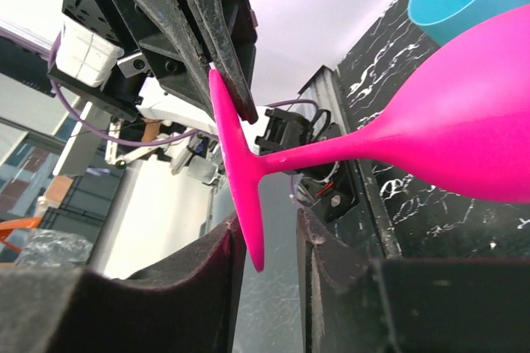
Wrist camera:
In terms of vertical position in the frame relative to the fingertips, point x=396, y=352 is further down.
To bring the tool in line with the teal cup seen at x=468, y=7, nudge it right.
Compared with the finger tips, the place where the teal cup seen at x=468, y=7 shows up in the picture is higher.
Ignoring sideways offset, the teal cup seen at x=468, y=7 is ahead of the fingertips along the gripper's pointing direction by 15.1 cm.
